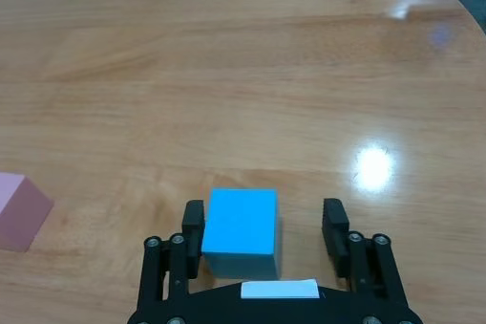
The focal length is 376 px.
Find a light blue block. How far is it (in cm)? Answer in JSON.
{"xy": [241, 232], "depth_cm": 15.3}
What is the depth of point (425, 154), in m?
0.203
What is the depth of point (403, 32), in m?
0.276
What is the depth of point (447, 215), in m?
0.178
